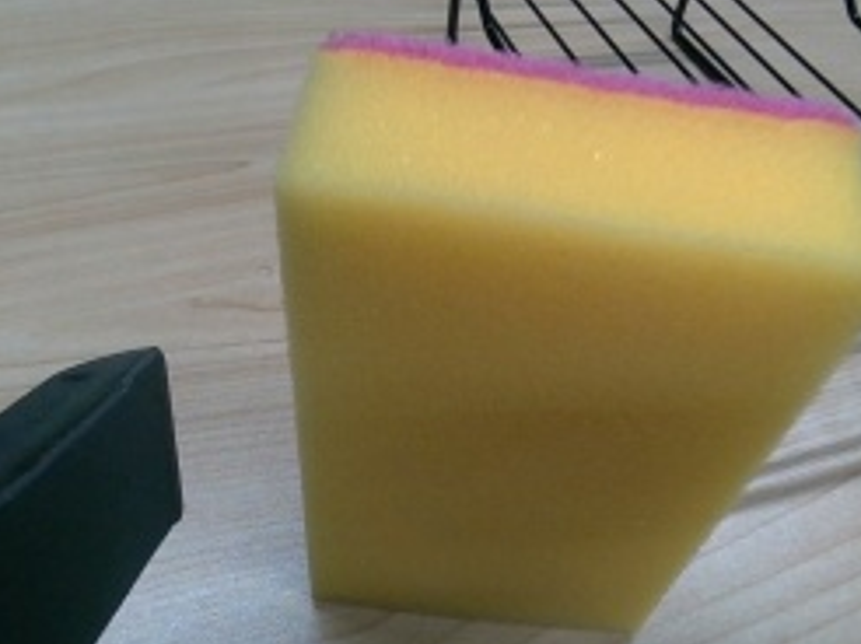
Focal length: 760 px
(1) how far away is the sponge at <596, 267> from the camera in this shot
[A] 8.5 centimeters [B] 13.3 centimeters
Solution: A
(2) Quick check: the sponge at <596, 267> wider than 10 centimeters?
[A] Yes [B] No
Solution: B
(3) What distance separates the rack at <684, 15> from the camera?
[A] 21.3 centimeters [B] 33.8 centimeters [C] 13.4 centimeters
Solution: B
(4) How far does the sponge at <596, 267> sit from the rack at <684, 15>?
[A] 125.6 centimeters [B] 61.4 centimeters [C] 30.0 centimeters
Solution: C
